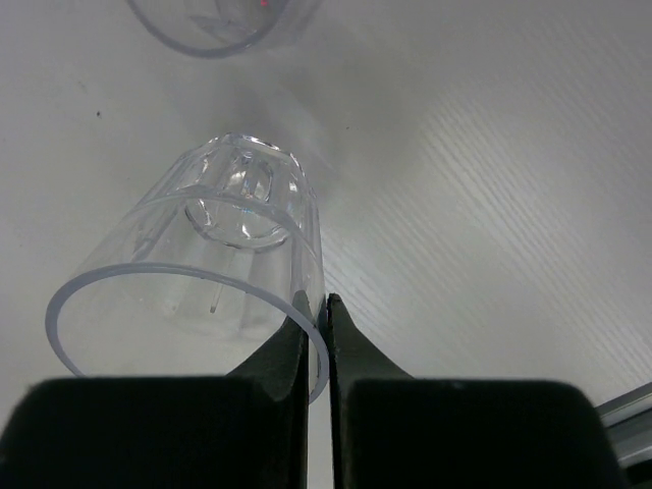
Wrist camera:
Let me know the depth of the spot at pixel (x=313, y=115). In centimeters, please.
~20.3cm.
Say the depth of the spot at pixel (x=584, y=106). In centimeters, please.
~18.1cm.
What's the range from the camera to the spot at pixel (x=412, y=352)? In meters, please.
~0.245m.
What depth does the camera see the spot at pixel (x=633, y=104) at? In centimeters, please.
~17.8cm.
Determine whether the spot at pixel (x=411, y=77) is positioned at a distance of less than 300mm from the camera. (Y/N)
Y.
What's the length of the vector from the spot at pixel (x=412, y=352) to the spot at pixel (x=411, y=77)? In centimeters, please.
~15.7cm.
